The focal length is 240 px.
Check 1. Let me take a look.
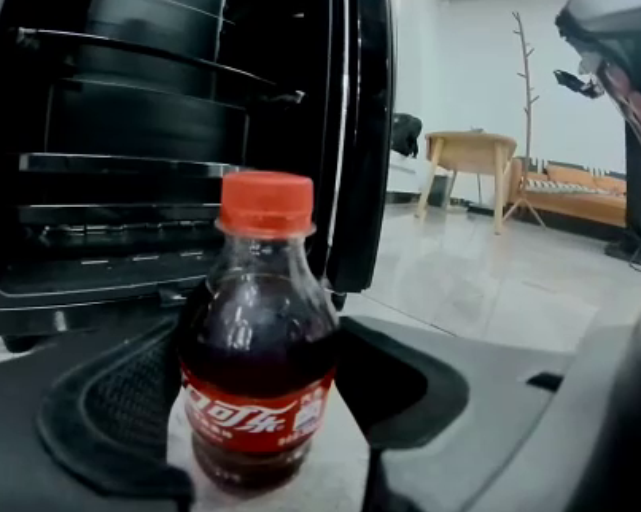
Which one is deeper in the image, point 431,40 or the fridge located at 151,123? point 431,40
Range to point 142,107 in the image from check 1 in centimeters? 22.0
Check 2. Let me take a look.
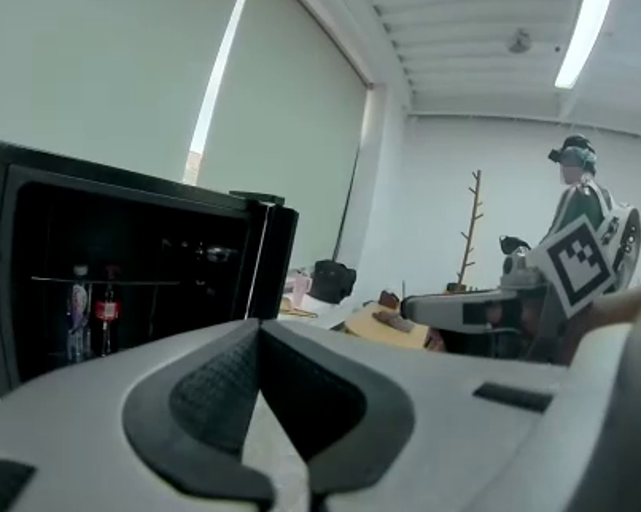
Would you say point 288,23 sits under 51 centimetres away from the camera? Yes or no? no
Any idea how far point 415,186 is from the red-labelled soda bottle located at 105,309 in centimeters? 339.0
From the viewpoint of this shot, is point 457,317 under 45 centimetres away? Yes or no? yes
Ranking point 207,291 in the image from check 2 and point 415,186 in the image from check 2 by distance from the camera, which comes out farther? point 415,186 in the image from check 2
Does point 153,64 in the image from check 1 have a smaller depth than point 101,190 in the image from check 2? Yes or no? no
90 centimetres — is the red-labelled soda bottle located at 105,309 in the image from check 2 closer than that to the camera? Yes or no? yes
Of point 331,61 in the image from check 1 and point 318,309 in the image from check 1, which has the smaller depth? point 318,309 in the image from check 1
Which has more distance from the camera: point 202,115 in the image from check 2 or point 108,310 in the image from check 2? point 202,115 in the image from check 2
